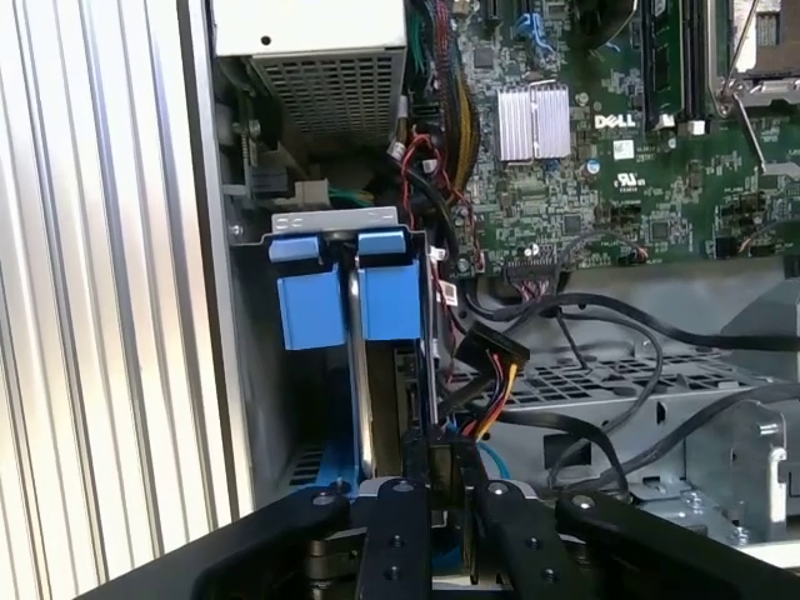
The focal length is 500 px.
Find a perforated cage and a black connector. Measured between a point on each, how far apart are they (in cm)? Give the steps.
Perforated cage: pixel (338, 96), depth ≈ 20.5 cm
Black connector: pixel (481, 340), depth ≈ 18.7 cm
Gap across the image ≈ 11.5 cm
Depth gap = 20.5 − 18.7 = 1.8 cm
Total distance = √(gap across the image² + depth gap²) = √(11.5² + 1.8²) = 11.6 cm
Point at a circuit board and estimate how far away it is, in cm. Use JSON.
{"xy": [684, 194], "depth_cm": 32.2}
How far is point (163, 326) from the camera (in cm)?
32.2
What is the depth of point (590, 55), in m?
0.309
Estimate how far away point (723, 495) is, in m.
0.219
